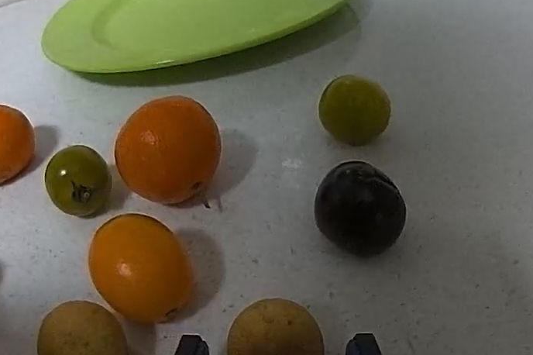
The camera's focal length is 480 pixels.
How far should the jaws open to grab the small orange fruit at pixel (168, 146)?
3.8cm.
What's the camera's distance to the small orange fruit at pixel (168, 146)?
16.0cm.
